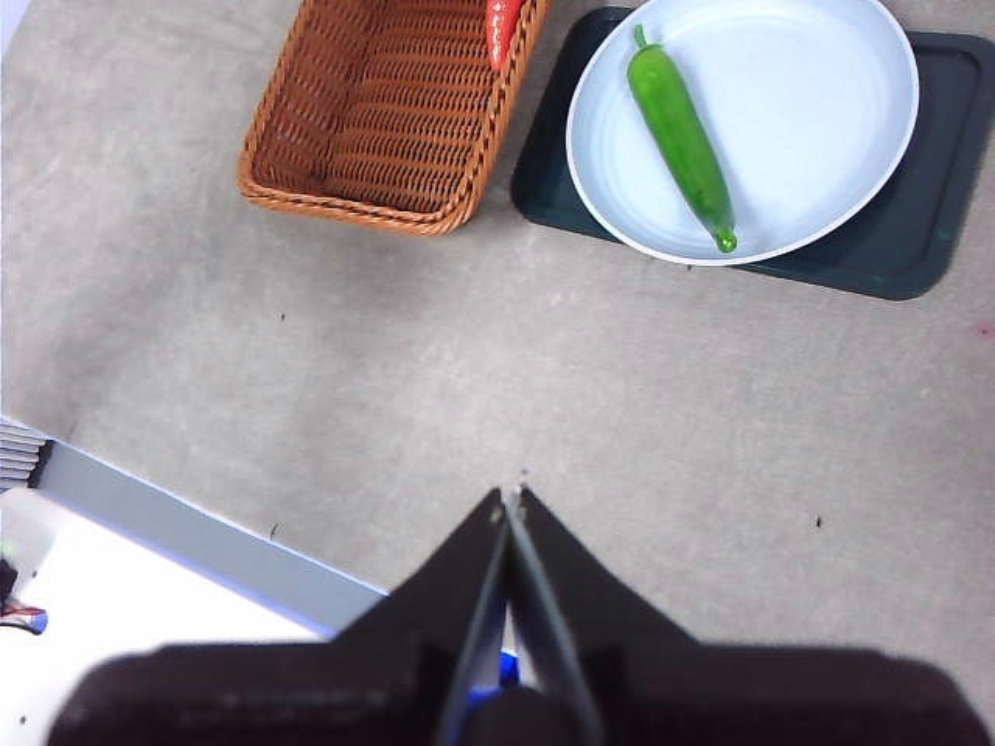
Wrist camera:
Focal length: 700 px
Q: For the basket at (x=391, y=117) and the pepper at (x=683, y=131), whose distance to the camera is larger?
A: The basket.
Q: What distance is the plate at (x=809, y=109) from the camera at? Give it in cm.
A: 42.2 centimeters.
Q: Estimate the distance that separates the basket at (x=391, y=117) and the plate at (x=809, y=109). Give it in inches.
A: 11.6 inches.
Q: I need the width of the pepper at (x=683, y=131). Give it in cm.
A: 2.9 centimeters.
